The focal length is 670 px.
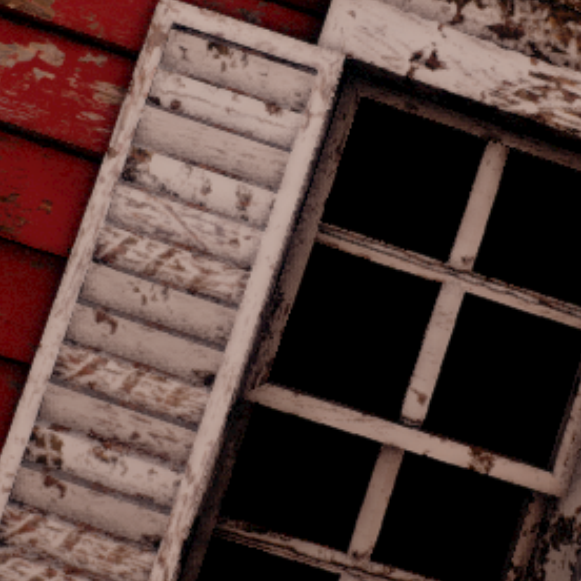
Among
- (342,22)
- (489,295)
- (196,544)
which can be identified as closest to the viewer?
(342,22)

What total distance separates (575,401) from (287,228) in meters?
0.72

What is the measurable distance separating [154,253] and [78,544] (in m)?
0.56

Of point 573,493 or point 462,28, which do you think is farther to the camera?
point 573,493

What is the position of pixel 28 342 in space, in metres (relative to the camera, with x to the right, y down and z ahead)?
(-0.51, 0.09, 1.36)

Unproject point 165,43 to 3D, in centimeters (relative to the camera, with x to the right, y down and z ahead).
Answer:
(-24, -48, 124)

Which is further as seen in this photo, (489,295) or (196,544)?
(196,544)

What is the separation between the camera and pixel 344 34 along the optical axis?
4.09 feet

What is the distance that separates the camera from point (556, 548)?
1.47 meters

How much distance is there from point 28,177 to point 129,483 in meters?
0.62

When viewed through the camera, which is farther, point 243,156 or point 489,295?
point 489,295

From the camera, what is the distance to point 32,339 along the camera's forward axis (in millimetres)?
1365

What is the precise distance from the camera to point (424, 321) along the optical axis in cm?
547

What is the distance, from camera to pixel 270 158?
1.27 metres

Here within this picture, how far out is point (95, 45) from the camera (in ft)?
4.23

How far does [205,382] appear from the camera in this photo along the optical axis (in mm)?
1335

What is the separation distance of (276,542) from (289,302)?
1.72 ft

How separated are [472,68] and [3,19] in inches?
36.9

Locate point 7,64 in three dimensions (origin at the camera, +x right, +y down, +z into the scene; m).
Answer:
(-0.56, -0.45, 1.29)

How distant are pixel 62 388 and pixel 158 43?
678mm

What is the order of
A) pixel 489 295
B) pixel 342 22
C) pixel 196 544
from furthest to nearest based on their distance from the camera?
pixel 196 544, pixel 489 295, pixel 342 22

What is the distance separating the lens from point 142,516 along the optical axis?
4.47ft

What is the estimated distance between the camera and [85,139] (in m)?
1.31
